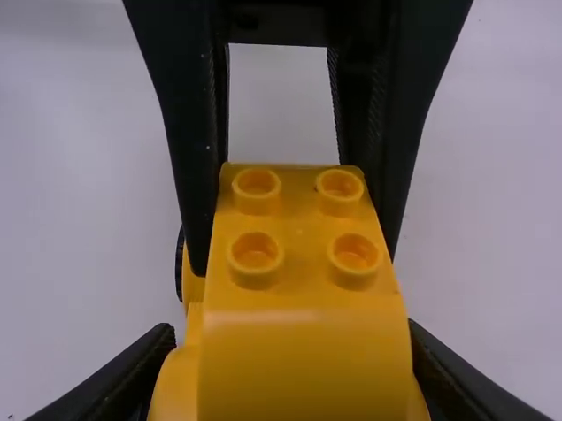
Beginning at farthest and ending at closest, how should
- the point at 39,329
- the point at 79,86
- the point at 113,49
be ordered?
the point at 113,49 → the point at 79,86 → the point at 39,329

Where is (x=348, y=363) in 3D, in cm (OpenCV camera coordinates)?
(1.1, 2.4, 5.4)

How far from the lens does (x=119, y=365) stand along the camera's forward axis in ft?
0.225

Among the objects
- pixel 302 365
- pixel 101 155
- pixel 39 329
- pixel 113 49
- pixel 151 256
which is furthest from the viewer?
pixel 113 49

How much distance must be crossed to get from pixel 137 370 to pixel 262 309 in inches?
1.38

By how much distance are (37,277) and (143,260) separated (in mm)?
36

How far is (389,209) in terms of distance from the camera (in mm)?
76

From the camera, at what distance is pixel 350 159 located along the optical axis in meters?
0.097

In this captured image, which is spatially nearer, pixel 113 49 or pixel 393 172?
pixel 393 172

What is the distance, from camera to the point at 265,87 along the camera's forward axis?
22.6cm

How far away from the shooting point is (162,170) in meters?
0.163

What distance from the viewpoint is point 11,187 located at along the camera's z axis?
0.149 m

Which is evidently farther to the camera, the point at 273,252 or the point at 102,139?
the point at 102,139

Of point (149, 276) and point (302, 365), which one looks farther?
point (149, 276)

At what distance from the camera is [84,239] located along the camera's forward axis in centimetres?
13.2

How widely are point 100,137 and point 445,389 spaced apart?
0.597 ft

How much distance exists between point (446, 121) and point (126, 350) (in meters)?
0.211

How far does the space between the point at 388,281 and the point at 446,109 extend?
201mm

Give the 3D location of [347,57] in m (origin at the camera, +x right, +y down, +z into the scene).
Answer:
(0.018, -0.042, 0.095)

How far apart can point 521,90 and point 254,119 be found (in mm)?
200

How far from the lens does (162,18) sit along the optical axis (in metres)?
0.059

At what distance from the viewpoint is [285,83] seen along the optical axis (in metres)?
0.232

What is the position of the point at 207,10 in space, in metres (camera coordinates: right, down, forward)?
(-0.013, -0.036, 0.062)
